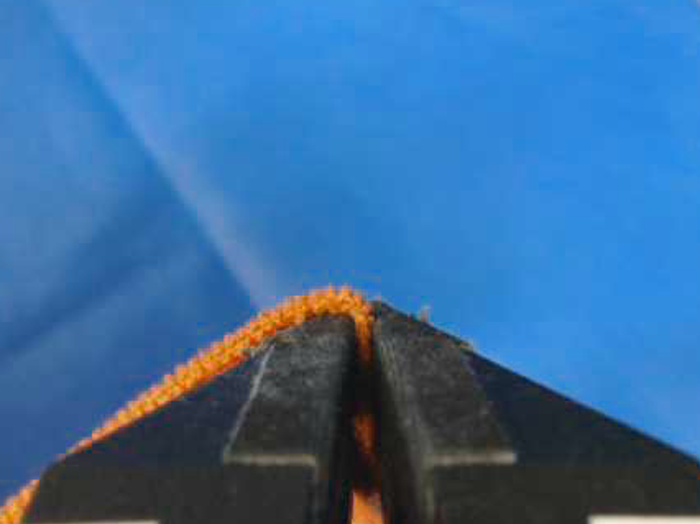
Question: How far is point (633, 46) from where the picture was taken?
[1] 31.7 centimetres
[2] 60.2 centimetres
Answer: 1

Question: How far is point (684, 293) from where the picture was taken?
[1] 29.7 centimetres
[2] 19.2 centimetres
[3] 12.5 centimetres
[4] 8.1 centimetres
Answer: 1

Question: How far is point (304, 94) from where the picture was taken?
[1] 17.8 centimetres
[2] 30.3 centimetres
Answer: 2

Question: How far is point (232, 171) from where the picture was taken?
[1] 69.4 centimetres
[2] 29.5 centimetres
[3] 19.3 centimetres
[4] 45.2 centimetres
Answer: 2

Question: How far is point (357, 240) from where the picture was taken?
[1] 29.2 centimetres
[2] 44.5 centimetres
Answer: 1

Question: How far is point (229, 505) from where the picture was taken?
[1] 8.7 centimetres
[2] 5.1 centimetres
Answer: 1

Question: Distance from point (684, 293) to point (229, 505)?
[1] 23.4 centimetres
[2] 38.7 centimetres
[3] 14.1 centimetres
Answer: 1

